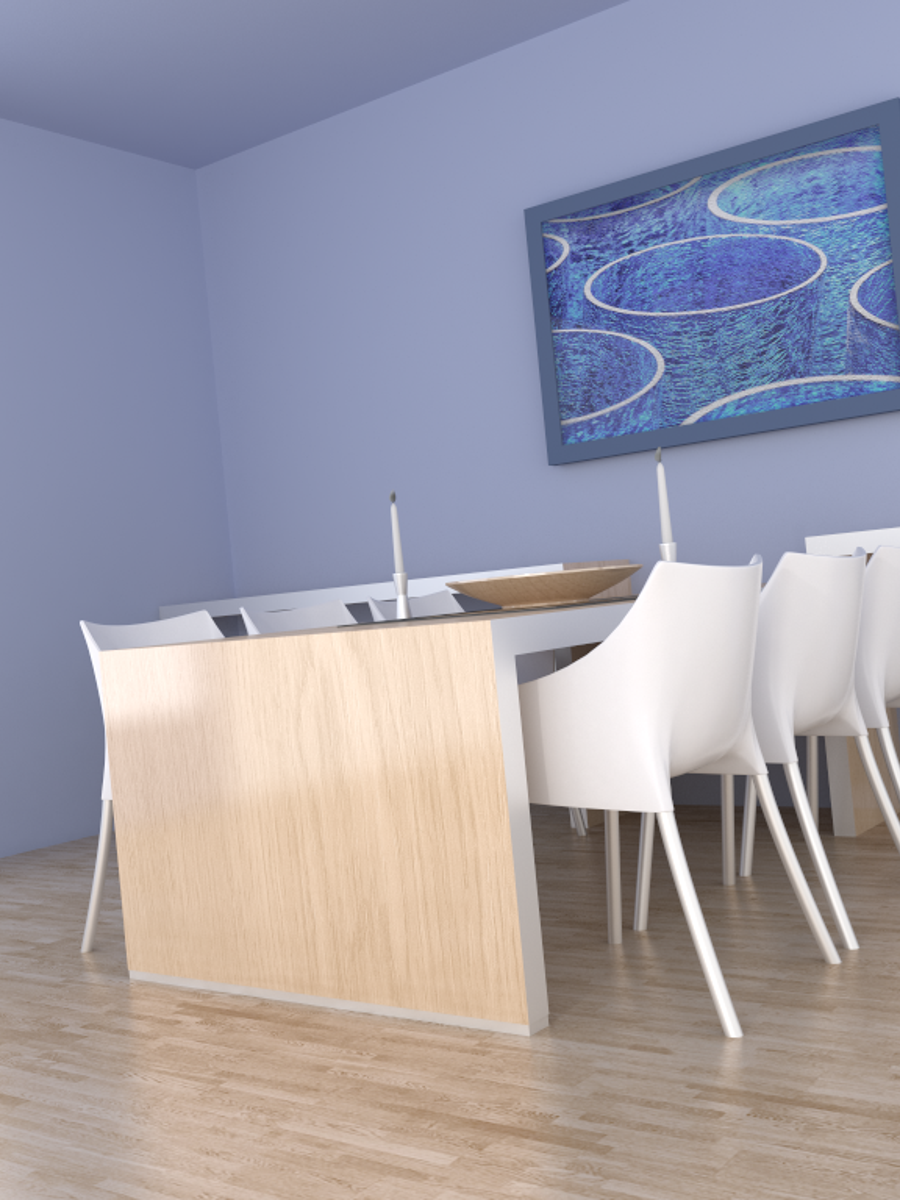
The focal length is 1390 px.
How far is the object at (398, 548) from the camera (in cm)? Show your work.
Endpoints: (391, 493), (404, 619)
True size ≈ 33.7 cm
Size in pixels = sqrt((404 - 391)^2 + (619 - 493)^2) = 127 px
Depth = focal length * true size / size in pixels = 1390 * 33.7 / 127 = 368.8 cm
